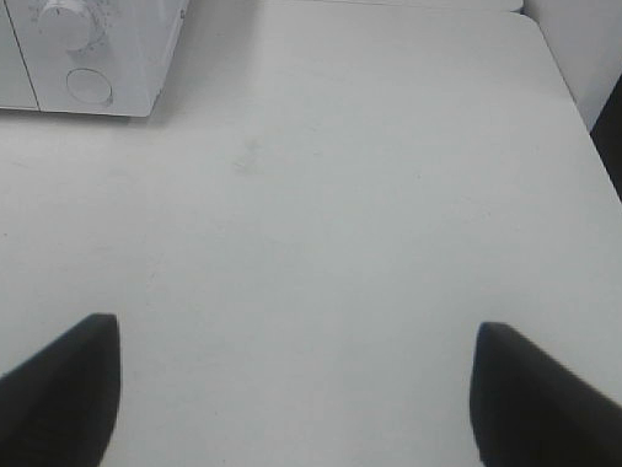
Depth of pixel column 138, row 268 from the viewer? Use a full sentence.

The distance from the camera to pixel column 138, row 268 is 17.1 in.

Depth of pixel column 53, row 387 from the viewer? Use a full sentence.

The distance from the camera to pixel column 53, row 387 is 3.4 in.

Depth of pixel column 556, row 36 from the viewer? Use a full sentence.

The distance from the camera to pixel column 556, row 36 is 25.2 in.

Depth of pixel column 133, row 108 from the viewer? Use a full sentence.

The distance from the camera to pixel column 133, row 108 is 20.1 in.

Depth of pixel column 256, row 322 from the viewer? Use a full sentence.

The distance from the camera to pixel column 256, row 322 is 16.2 in.

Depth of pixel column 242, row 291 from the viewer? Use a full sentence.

The distance from the camera to pixel column 242, row 291 is 16.8 in.

